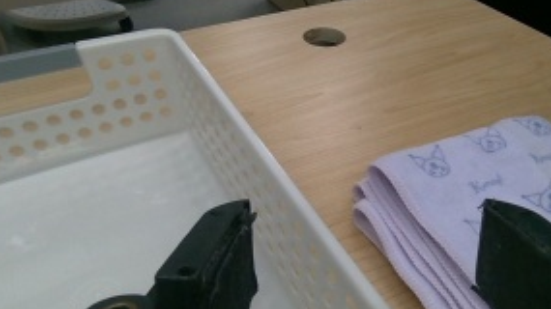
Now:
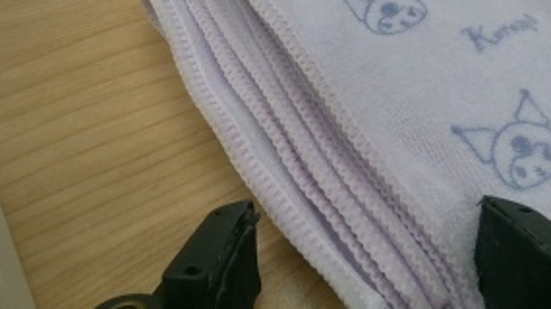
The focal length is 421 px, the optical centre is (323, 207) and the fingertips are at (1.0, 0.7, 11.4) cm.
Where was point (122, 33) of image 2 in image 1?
[338, 228]
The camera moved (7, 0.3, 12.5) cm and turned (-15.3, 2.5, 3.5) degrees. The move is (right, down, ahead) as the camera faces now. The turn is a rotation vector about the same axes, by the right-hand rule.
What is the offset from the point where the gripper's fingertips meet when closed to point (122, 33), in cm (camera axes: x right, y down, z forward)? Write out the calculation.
Match in image 1: (338, 228)
Lens distortion: small
With the camera's turn undone = (338, 228) rotated by (15.3, -2.5, -3.5) degrees = (317, 114)
Parallax in x = 317 − 122 = 195 px
Pixels from centre = 317 − 323 = -6 px
Depth = (focal length × move right − pixels from centre × move ahead) / parallax = (421 × 7 − (-6) × 12.5) / 195 = (2947 − (-75)) / 195 = 3022 / 195 = 15.5 cm
Right of the camera = (x − centre x) × depth / focal length = (122 − 323) × 15.5 / 421 = -7.4 cm
Down from the camera = (y − centre y) × depth / focal length = (33 − 207) × 15.5 / 421 = -6.4 cm
Offset = (right, down, depth) − fingertips = (-7.4, -6.4, 15.5) − (1.0, 0.7, 11.4) = (-8.4, -7.1, 4.1) cm
Between the fingers? no
